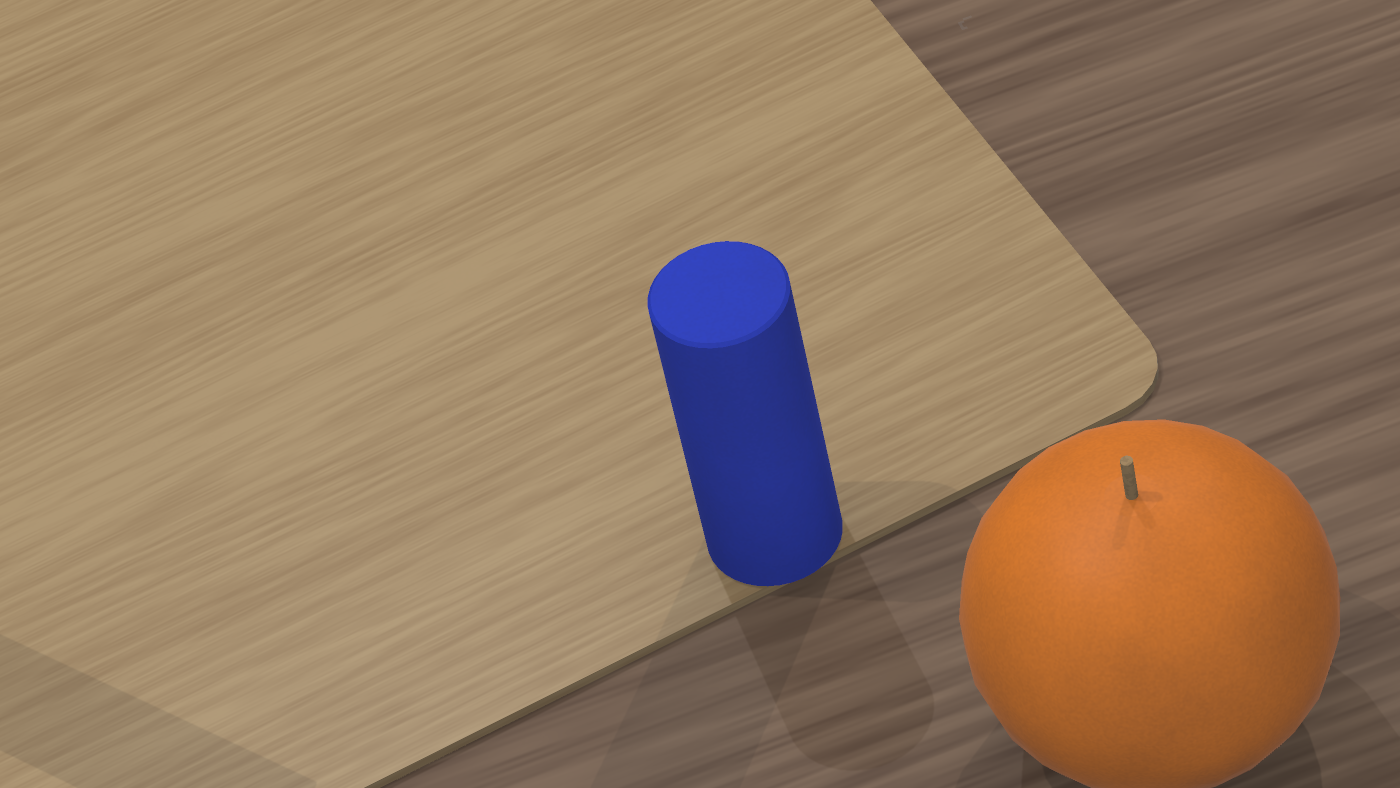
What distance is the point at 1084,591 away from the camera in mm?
1039

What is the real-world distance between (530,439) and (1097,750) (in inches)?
6.96

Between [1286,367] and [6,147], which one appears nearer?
[1286,367]

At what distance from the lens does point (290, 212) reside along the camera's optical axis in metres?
1.23

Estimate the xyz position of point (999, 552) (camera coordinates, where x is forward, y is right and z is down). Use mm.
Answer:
(1055, 58, 31)

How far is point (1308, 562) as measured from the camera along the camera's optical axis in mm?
1050

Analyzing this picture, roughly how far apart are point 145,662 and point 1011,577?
203mm

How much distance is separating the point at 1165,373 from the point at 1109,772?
13.1cm

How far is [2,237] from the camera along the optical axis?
1239mm

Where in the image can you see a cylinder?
(746, 412)

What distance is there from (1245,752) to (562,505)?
176mm

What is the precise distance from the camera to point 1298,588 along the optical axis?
41.20 inches

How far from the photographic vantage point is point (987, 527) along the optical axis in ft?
3.49

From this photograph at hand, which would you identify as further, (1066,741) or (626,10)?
(626,10)

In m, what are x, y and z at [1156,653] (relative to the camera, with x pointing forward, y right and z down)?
(1.035, 0.087, 0.049)

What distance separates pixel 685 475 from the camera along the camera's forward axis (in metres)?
1.16

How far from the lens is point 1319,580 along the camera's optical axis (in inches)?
41.42

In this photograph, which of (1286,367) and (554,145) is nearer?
(1286,367)
